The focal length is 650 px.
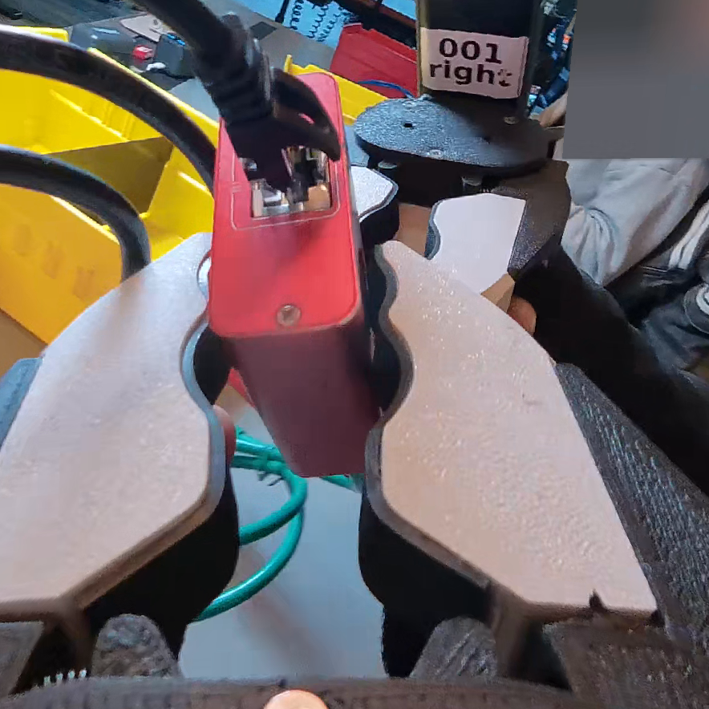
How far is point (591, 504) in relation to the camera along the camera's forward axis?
0.077 metres

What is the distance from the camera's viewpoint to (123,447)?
79 millimetres

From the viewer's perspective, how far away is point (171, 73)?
92.1 cm

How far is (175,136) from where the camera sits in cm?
10.6

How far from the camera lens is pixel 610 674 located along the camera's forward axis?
63 mm

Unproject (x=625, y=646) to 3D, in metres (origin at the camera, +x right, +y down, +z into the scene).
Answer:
(0.025, 0.026, 0.065)

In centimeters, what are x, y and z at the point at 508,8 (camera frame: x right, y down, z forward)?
(5.2, -12.0, 21.7)

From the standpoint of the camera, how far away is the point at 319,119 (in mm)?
102

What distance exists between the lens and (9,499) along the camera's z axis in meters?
0.071

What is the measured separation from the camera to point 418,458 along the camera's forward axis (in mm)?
81

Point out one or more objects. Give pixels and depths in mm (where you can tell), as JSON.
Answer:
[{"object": "yellow bin", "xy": [12, 248], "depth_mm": 346}, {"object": "red switch", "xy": [305, 389], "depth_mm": 111}, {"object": "black ethernet cord", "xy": [247, 97]}]
